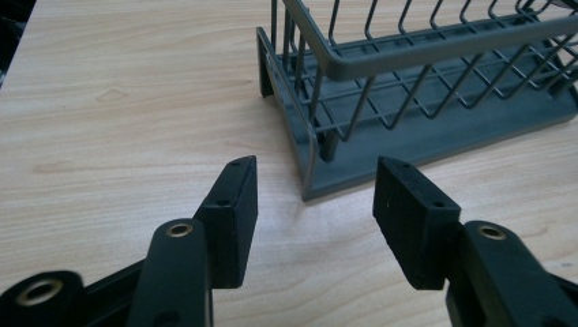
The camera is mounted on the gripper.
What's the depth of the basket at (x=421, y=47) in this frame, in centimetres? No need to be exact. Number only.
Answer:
12
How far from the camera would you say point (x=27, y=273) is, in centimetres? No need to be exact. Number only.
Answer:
15
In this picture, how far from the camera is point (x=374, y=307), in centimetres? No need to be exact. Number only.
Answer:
15
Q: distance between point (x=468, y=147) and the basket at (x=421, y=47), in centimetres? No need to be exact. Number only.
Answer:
12
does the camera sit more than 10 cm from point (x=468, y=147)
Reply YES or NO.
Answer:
YES.
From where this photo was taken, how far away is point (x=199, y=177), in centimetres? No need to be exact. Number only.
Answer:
18
